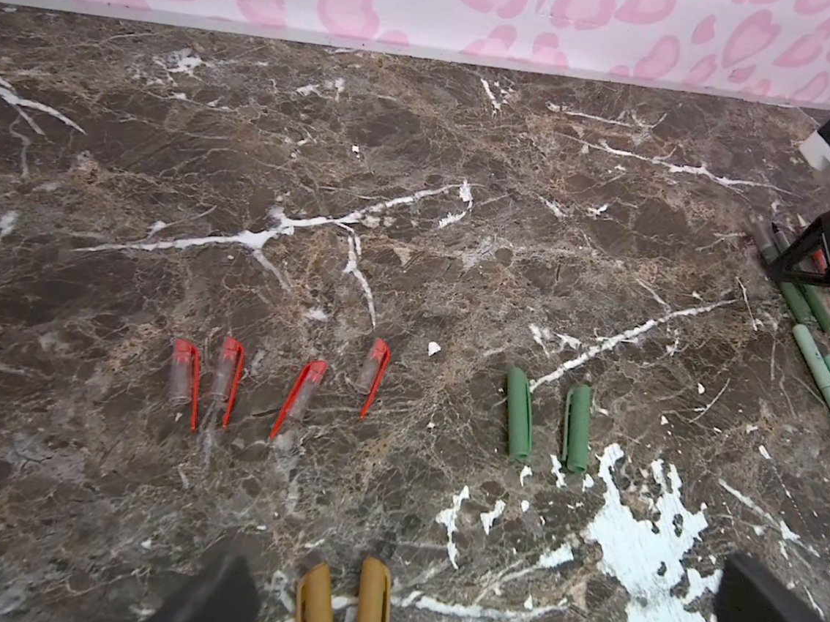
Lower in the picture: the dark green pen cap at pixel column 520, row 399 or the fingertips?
The fingertips.
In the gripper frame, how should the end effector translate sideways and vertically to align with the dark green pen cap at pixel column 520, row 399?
Right: 32 millimeters, down: 124 millimeters.
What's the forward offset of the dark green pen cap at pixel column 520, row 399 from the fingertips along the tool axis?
About 215 millimeters.
